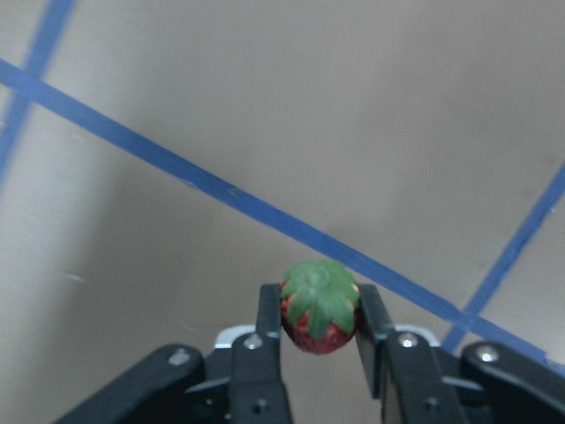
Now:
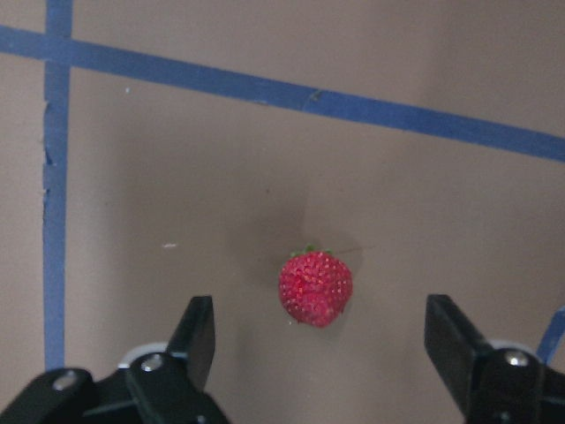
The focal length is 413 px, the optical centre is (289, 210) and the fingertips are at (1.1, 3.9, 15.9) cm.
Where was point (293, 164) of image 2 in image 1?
[201, 240]
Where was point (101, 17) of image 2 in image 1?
[72, 72]
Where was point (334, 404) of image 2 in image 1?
out of view
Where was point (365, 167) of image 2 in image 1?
[260, 260]
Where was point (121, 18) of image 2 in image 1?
[89, 79]
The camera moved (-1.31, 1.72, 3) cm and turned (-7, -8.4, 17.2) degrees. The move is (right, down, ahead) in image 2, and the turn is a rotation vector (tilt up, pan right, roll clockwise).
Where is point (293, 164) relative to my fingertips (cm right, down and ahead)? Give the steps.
Match in image 1: (201, 240)
Lens distortion: small
With the camera's turn undone = (201, 240) rotated by (7, 8.4, -17.2) degrees = (267, 205)
Disparity in y = 205 - 164 = 41 px
Pixels from centre = 205 - 210 = -5 px
Depth = (focal length * move down - pixels from centre * move ahead) / disparity = (413 * 1.72 - (-5) * 3) / 41 = (710.36 - (-15)) / 41 = 725.36 / 41 = 17.7 cm
Right of the camera = (x - centre x) * depth / focal length = (293 - 289) * 17.7 / 413 = 0.2 cm
Down from the camera = (y - centre y) * depth / focal length = (164 - 210) * 17.7 / 413 = -2.0 cm
Offset = (right, down, depth) - fingertips = (0.2, -2.0, 17.7) - (1.1, 3.9, 15.9) = (-0.9, -5.9, 1.8) cm
If I closed now, would that point be between the fingertips? no
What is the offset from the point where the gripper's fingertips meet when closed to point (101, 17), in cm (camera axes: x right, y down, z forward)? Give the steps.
Match in image 1: (72, 72)
Lens distortion: small
With the camera's turn undone = (72, 72) rotated by (7, 8.4, -17.2) degrees = (100, 87)
Disparity in y = 87 - 17 = 70 px
Pixels from centre = 87 - 210 = -123 px
Depth = (focal length * move down - pixels from centre * move ahead) / disparity = (413 * 1.72 - (-123) * 3) / 70 = (710.36 - (-369)) / 70 = 1079.36 / 70 = 15.4 cm
Right of the camera = (x - centre x) * depth / focal length = (101 - 289) * 15.4 / 413 = -7.0 cm
Down from the camera = (y - centre y) * depth / focal length = (17 - 210) * 15.4 / 413 = -7.2 cm
Offset = (right, down, depth) - fingertips = (-7.0, -7.2, 15.4) - (1.1, 3.9, 15.9) = (-8.1, -11.1, -0.5) cm
If I closed now, would that point be between the fingertips? no
